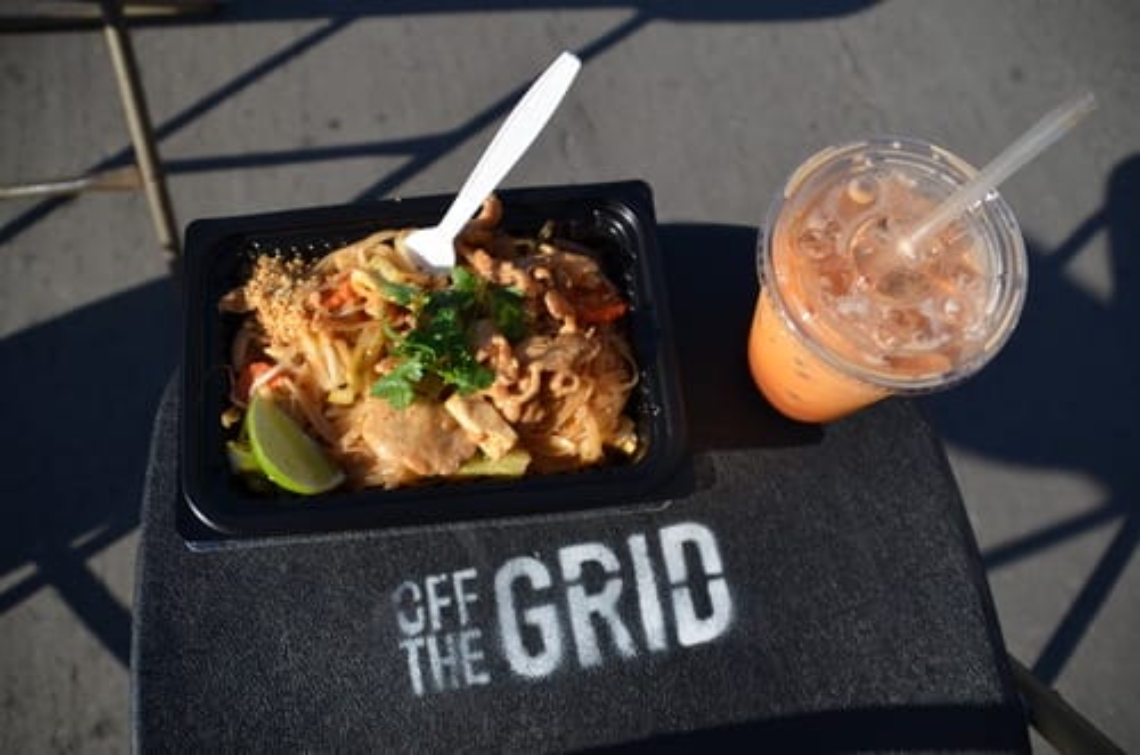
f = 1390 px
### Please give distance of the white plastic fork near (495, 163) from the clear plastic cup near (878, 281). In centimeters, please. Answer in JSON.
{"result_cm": 16.0}

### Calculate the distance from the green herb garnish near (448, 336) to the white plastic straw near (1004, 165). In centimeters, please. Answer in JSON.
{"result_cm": 22.0}

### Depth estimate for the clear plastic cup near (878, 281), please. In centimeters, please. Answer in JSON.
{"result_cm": 54.9}

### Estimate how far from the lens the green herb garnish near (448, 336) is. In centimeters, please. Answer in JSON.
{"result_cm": 55.2}

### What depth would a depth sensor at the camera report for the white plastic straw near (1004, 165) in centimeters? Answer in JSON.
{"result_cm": 51.0}

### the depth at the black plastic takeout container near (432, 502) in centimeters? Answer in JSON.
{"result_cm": 53.9}

